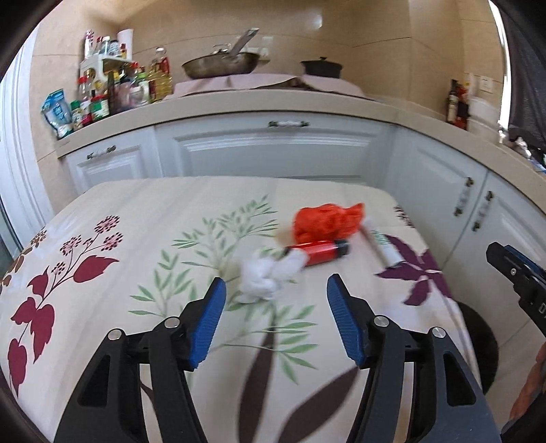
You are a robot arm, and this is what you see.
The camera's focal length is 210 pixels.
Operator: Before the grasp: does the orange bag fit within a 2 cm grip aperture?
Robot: no
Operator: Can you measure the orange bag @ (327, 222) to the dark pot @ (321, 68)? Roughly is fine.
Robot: Just about 82 cm.
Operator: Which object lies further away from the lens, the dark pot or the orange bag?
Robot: The dark pot is more distant.
